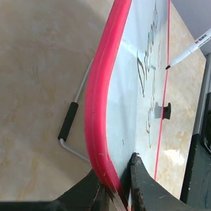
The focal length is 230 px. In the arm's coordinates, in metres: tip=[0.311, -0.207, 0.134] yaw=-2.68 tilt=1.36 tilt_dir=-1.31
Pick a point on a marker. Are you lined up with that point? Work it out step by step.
Marker: at (203, 38)
Where the gripper would land if lowered vertically: (37, 188)
Gap right in the picture ≈ 0.116 m
Gap up in the picture ≈ 0.171 m
Picture right, in the arm's axes = (cos(yaw), sin(yaw)) = (cos(-2.68), sin(-2.68)) = (-0.895, -0.445)
Picture up, in the arm's axes = (-sin(yaw), cos(yaw)) = (0.445, -0.895)
Move = gap right * picture right + gap up * picture up = 0.116 * (-0.895, -0.445) + 0.171 * (0.445, -0.895) = (-0.028, -0.205) m
Goal = tip + move = (0.311, -0.207) + (-0.028, -0.205) = (0.283, -0.412) m
Distance to move = sqrt((-0.028)^2 + (-0.205)^2) = 0.207 m
Lined up (within 0.02 m)? 0.207 >= 0.02, so no
